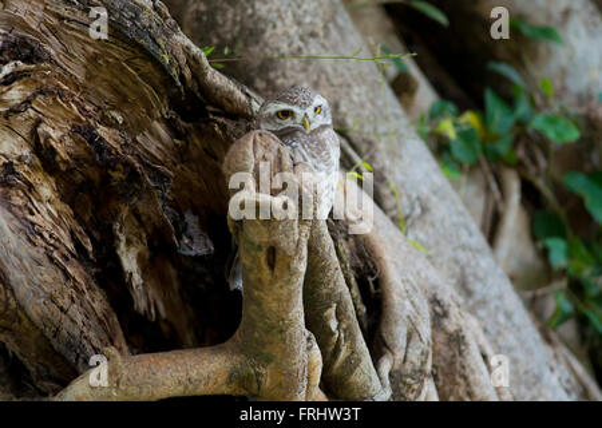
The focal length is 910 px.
Q1. How much distance separates the camera from the owl at pixel (x=303, y=143)? Tell me briefly.
A1. Approximately 30.9 inches.

Q2. Which is nearer to the camera, would you say: pixel (x=103, y=182) or pixel (x=447, y=306)? Tell me briefly.
A2. Should be pixel (x=103, y=182).

Q3. how far is the owl at pixel (x=303, y=143) from pixel (x=324, y=250) in real life
Tell me briefly.
A3. I'd say 5.4 inches.

Q4. distance between pixel (x=447, y=306) and pixel (x=103, y=182)? Tell me briefly.
A4. I get 15.4 inches.

Q5. How far does the camera sit from pixel (x=146, y=126)? Tell me briefly.
A5. Its depth is about 30.0 inches.

Q6. Tell me the distance from the camera to pixel (x=324, y=250). Tell me briefly.
A6. Looks like 26.9 inches.

